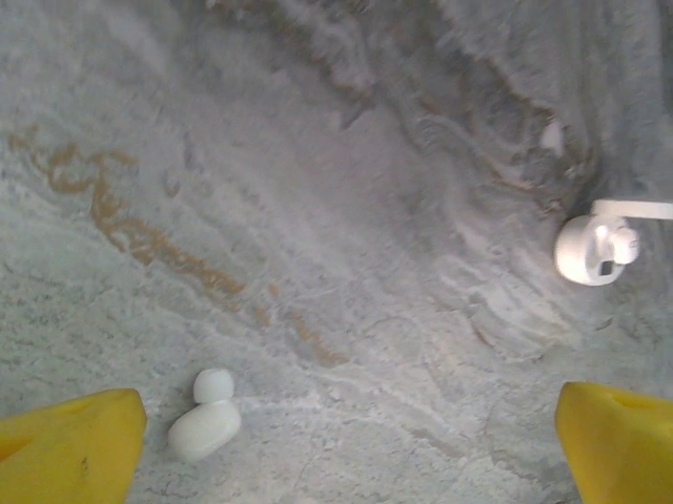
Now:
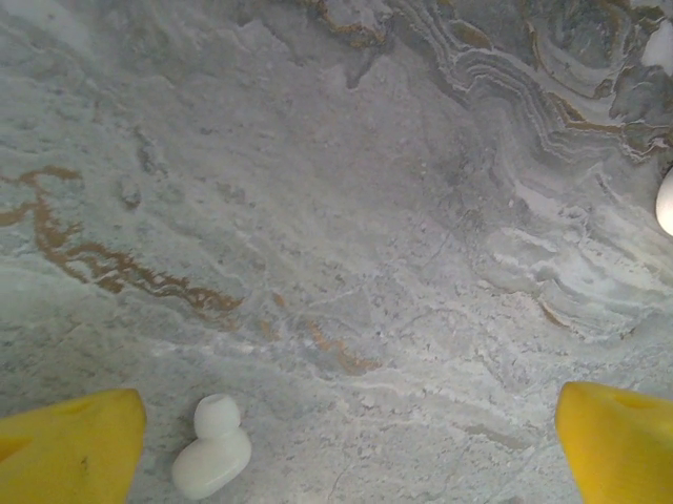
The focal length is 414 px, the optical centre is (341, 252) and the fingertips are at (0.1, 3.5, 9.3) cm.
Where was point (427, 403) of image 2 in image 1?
[382, 402]
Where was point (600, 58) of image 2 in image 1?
[514, 137]
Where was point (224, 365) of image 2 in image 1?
[222, 343]
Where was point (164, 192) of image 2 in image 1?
[198, 186]
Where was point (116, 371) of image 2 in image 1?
[132, 336]
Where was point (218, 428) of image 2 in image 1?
[216, 394]
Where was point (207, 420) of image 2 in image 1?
[207, 386]
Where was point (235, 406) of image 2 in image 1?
[230, 378]
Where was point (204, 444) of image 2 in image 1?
[203, 409]
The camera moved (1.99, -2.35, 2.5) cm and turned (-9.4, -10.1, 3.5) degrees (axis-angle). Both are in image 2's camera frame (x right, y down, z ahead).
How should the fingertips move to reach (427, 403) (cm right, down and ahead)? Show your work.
Match in image 1: (382, 402)
Lens distortion: small
Corrected for the turn = (382, 402) rotated by (9.4, 10.1, -3.5) degrees = (461, 328)
Parallax in y = 328 − 403 = -75 px
Pixels from centre = 328 − 252 = 76 px
Depth = (focal length × move down − pixels from centre × move ahead) ÷ parallax = (414 × (-2.35) − 76 × 2.5) ÷ (-75) = (-972.9 − 190) ÷ (-75) = -1162.9 ÷ (-75) = 15.5 cm
Right of the camera = (x − centre x) × depth ÷ focal length = (427 − 341) × 15.5 ÷ 414 = 3.2 cm
Down from the camera = (y − centre y) × depth ÷ focal length = (403 − 252) × 15.5 ÷ 414 = 5.7 cm
From the fingertips = (right, down, depth) − fingertips = (3.2, 5.7, 15.5) − (0.1, 3.5, 9.3) = (3.1, 2.2, 6.2) cm
Is that point where the fingertips would close? no
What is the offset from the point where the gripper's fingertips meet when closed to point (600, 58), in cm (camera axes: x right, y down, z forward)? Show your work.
Match in image 1: (514, 137)
Lens distortion: small
Corrected for the turn = (514, 137) rotated by (9.4, 10.1, -3.5) degrees = (613, 28)
Parallax in y = 28 − 58 = -30 px
Pixels from centre = 28 − 252 = -224 px
Depth = (focal length × move down − pixels from centre × move ahead) ÷ parallax = (414 × (-2.35) − (-224) × 2.5) ÷ (-30) = (-972.9 − (-560)) ÷ (-30) = -412.9 ÷ (-30) = 13.8 cm
Right of the camera ≈ 8.8 cm
Down from the camera ≈ -6.6 cm
From the fingertips = (right, down, depth) − fingertips = (8.8, -6.6, 13.8) − (0.1, 3.5, 9.3) = (8.7, -10.1, 4.5) cm
Is that point where the fingertips would close? no
